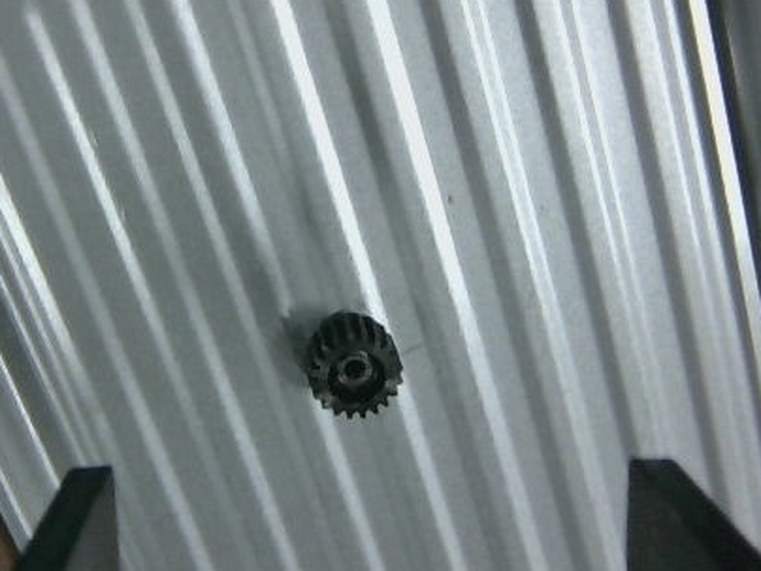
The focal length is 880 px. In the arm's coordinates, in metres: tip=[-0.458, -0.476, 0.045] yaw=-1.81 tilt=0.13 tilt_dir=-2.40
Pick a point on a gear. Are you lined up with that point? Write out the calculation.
Gear: pixel (355, 366)
Spot straight below the gripper: (336, 397)
Error right in the image ≈ 0.005 m
Error up in the image ≈ 0.005 m
Image right, in the arm's axes = (cos(yaw), sin(yaw)) = (cos(-1.81), sin(-1.81)) = (-0.237, -0.972)
Image up, in the arm's axes = (-sin(yaw), cos(yaw)) = (0.972, -0.237)
Move = error right * image right + error up * image up = 0.005 * (-0.237, -0.972) + 0.005 * (0.972, -0.237) = (0.004, -0.006) m
Goal = tip + move = (-0.458, -0.476) + (0.004, -0.006) = (-0.454, -0.482) m
Distance to move = sqrt(0.004^2 + (-0.006)^2) = 0.007 m
Lined up (within 0.02 m)? 0.007 < 0.02, so yes
